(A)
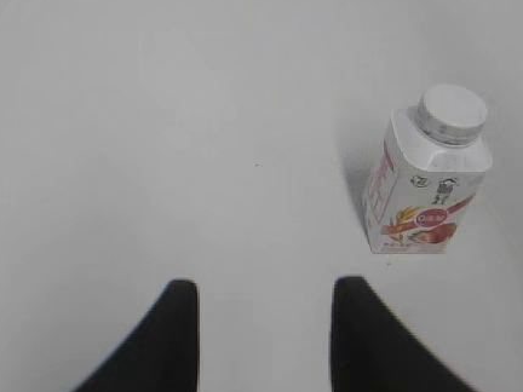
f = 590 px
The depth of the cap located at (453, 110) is 337 mm.
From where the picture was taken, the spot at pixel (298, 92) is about 528 mm away.
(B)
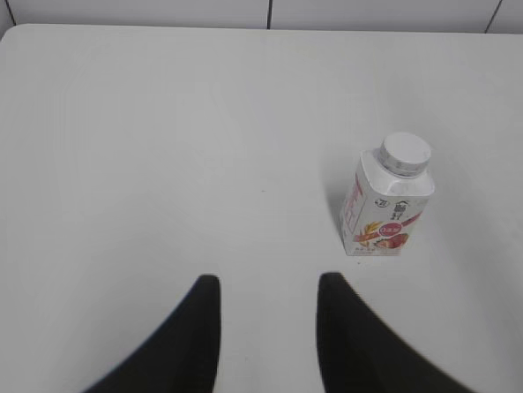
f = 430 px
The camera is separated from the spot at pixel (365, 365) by 78 mm.
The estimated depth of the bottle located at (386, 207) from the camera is 356 mm.
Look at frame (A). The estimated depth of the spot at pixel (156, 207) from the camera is 434 mm.
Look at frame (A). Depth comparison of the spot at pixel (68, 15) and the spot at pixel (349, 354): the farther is the spot at pixel (68, 15).
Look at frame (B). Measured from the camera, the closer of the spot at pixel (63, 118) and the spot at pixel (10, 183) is the spot at pixel (10, 183).
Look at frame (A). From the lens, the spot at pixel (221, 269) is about 405 mm away.
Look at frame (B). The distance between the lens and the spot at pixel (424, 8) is 691 mm.
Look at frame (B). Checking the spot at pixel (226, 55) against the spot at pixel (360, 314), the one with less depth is the spot at pixel (360, 314).
